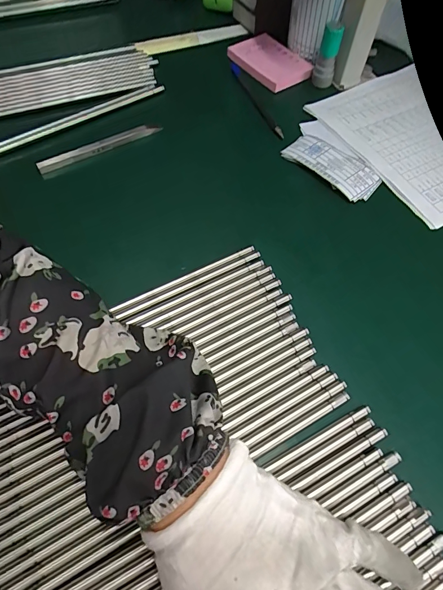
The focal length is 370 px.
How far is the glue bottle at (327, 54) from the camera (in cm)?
44.6
